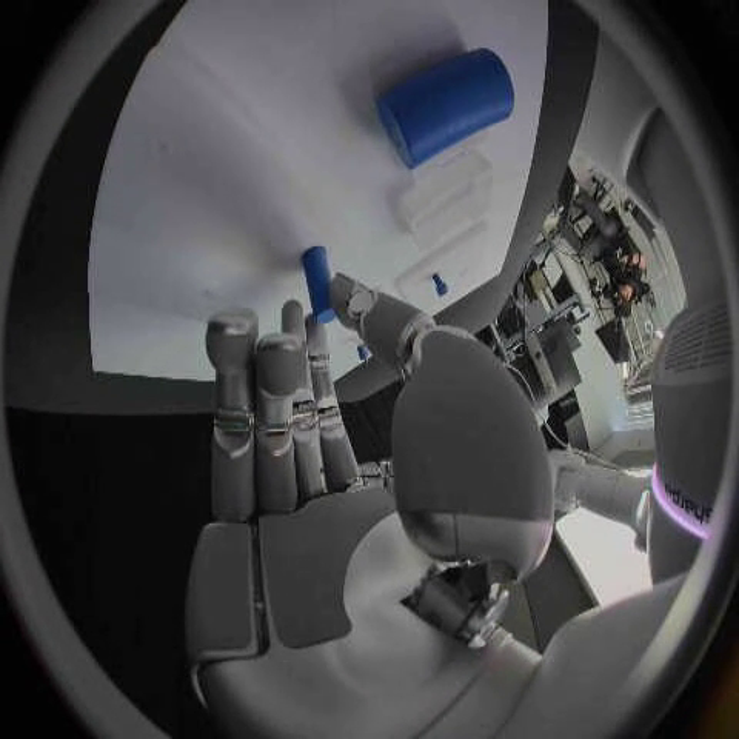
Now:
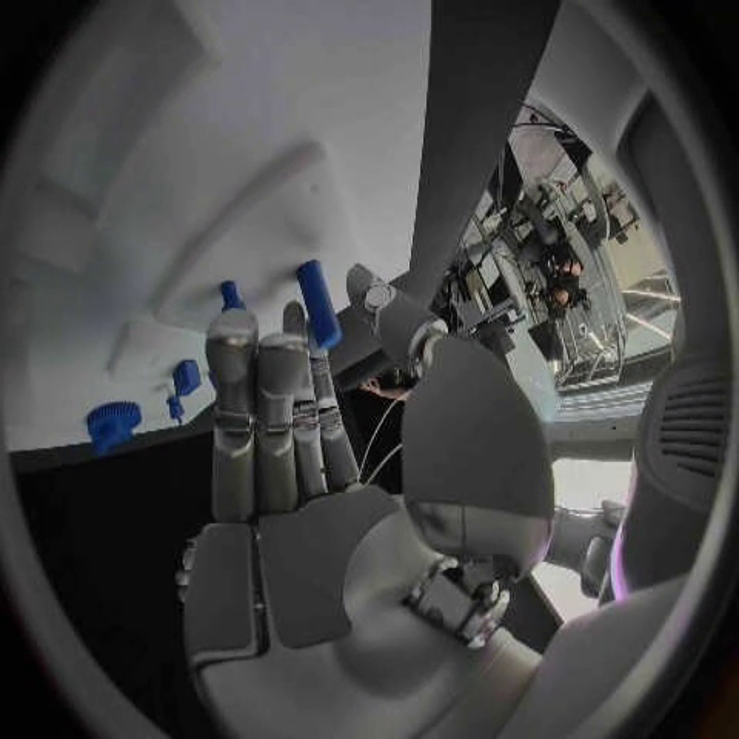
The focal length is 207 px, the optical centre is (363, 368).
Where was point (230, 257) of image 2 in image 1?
[441, 262]
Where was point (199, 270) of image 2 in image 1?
[428, 265]
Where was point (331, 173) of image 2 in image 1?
[485, 231]
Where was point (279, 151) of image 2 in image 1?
[473, 224]
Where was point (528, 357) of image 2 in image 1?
[595, 359]
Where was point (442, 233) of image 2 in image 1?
[520, 249]
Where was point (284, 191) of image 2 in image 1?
[469, 238]
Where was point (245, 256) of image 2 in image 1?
[446, 262]
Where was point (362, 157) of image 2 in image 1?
[495, 224]
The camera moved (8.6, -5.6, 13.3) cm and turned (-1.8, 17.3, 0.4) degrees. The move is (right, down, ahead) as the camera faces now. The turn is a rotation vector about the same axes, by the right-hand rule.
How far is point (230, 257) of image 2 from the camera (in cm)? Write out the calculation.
In image 1: (441, 262)
Lens distortion: too large to triangulate
Depth by eye ≈ 8.4 cm
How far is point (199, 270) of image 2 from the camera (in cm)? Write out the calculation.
In image 1: (428, 265)
Lens distortion: too large to triangulate
Depth by eye ≈ 7.8 cm
